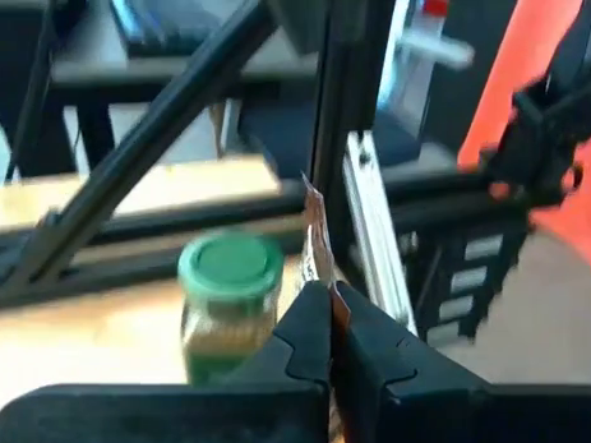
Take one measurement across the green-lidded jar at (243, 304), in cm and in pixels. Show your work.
Actual span ≈ 4.0 cm
Edges: (185, 308), (278, 302)
Apparent span = sqrt((278 - 185)^2 + (308 - 302)^2) = 93 px
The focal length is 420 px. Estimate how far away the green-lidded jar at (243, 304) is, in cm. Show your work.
Distance = focal length * actual span / apparent span = 420 * 4.0 / 93 = 18.1 cm
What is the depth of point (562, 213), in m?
1.70
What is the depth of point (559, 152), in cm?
39.3
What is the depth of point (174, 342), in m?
0.27
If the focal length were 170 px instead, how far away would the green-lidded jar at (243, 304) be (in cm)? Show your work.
Distance = focal length * actual span / apparent span = 170 * 4.0 / 93 = 7.3 cm
